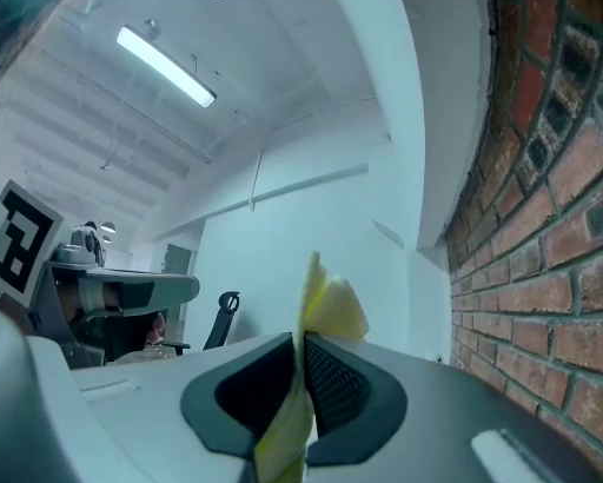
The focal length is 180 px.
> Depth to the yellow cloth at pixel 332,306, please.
I'd say 0.12 metres.
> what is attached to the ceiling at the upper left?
a long, lit tube light is attached to the ceiling.
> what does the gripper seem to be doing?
it seems to be picking up or holding a piece of yellow cloth.
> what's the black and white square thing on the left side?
it looks like a printed square marker, like a fiducial tag.
